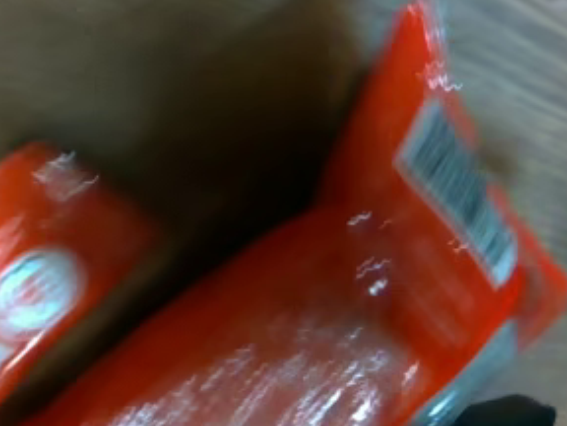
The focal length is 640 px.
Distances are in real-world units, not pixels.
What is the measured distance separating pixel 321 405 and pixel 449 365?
3.0 cm

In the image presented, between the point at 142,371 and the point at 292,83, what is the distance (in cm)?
6.6

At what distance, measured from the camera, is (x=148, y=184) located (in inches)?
4.98

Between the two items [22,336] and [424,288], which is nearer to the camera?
[22,336]

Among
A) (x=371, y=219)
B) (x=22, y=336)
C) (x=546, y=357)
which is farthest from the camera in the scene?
(x=546, y=357)

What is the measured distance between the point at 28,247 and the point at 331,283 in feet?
0.195

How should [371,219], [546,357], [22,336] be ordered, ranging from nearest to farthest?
[22,336], [371,219], [546,357]

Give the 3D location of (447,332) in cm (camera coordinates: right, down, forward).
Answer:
(3.4, 2.5, 13.9)

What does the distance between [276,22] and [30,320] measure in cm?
7.3

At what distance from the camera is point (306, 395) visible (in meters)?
0.132

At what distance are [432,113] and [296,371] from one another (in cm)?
5.7

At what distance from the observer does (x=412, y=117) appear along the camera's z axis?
0.123 m

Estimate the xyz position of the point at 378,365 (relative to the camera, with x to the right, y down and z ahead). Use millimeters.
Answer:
(20, 32, 137)

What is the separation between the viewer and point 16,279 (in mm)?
106

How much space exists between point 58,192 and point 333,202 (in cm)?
5.6

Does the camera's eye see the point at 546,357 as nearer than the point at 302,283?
No

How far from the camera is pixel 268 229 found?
0.151 m

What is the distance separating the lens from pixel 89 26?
10.6cm

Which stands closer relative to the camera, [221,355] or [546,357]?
[221,355]

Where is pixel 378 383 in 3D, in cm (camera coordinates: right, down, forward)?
(2.0, 3.6, 13.8)

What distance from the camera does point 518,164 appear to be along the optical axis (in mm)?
195

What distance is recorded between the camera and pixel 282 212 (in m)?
0.151

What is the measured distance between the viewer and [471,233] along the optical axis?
13.4 cm
